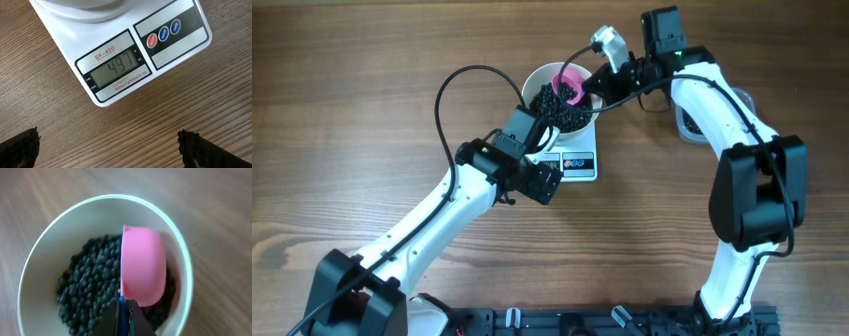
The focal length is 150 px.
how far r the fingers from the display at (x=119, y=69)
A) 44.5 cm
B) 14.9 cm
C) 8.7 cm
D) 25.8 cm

C)

